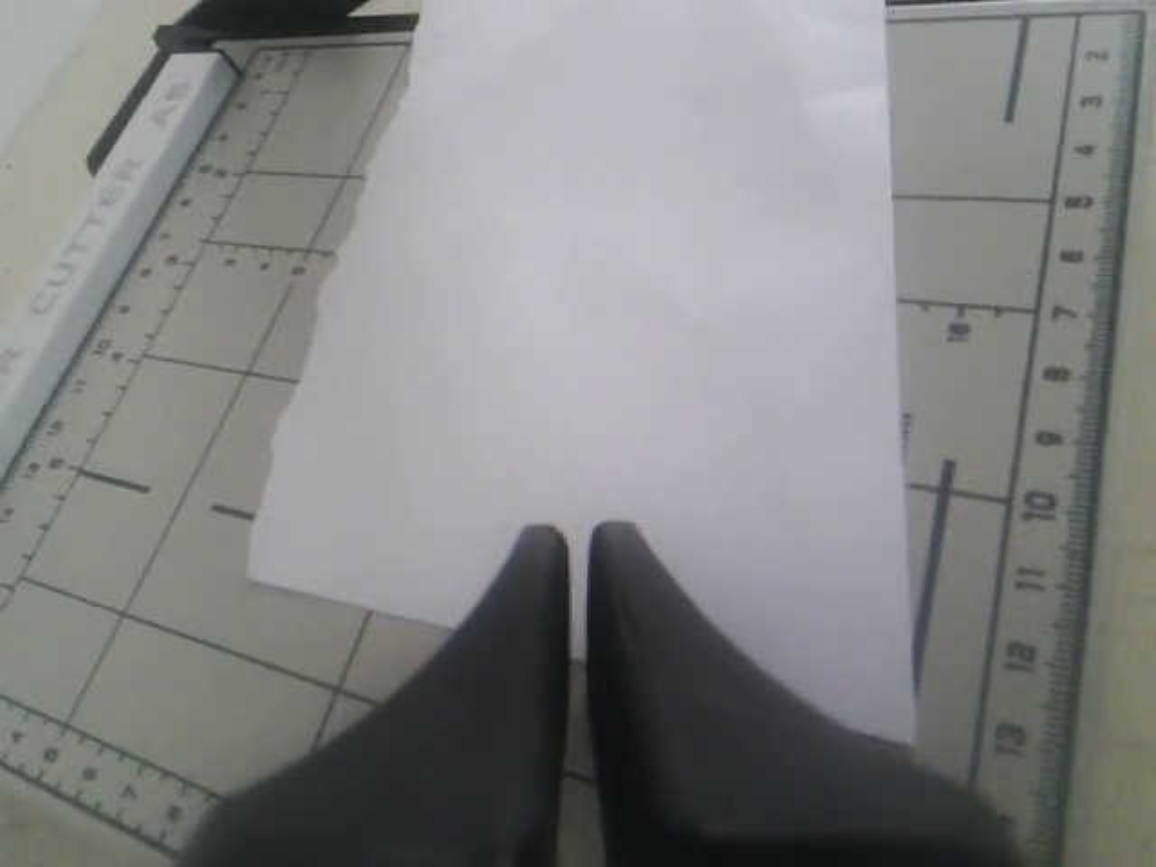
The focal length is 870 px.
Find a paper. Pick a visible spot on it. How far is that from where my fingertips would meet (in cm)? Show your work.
Where the fingertips would meet: pixel (564, 596), depth ≈ 12.1 cm
Paper: pixel (607, 298), depth ≈ 15.7 cm
Ahead = object depth - fingertip depth = 15.7 - 12.1 = 3.6 cm
Right of the fingertips ≈ 0.8 cm
Down from the fingertips ≈ -4.6 cm
Straight-line distance = √(ahead² + right² + down²) = √(3.6² + 0.8² + (-4.6)²) = 5.9 cm
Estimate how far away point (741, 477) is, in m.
0.133
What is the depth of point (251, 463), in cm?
16.8
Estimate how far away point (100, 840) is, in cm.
14.2
